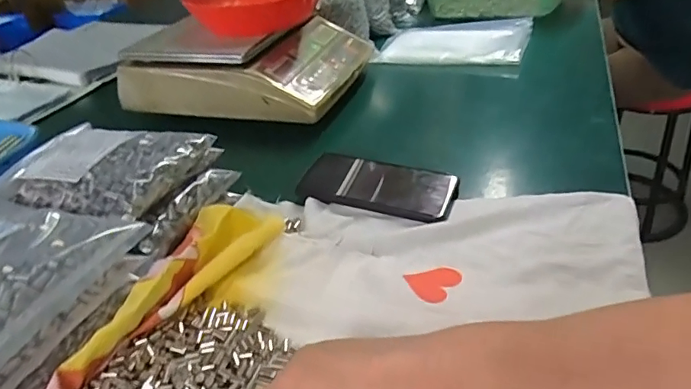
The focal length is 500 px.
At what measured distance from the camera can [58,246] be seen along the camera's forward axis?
34.8cm

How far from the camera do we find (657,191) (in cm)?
160.1

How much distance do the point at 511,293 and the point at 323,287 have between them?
0.153m

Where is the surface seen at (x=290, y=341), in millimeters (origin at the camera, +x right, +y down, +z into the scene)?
(-42, 112, 380)

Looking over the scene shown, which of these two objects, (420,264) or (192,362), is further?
(420,264)

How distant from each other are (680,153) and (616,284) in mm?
1417

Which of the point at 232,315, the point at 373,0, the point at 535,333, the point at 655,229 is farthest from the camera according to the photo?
the point at 655,229

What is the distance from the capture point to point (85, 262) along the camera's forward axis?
35.0cm

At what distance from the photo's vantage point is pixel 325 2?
0.857 meters

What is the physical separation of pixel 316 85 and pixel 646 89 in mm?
995

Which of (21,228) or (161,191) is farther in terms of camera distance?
(161,191)

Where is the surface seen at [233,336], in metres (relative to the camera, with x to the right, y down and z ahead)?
(-0.087, 0.111, 0.386)

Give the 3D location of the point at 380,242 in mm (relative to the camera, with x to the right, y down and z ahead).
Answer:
(32, 45, 457)

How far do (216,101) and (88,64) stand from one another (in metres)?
0.480

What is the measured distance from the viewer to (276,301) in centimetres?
41.2

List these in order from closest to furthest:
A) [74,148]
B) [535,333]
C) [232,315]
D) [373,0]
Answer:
[535,333]
[232,315]
[74,148]
[373,0]

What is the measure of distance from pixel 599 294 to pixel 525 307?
0.191ft

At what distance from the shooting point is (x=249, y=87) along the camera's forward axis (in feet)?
2.144

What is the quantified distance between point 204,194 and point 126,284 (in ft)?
0.411

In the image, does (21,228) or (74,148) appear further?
(74,148)

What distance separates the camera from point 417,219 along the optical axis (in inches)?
19.15

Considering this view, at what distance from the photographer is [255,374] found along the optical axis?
355 millimetres

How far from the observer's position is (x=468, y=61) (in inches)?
32.19
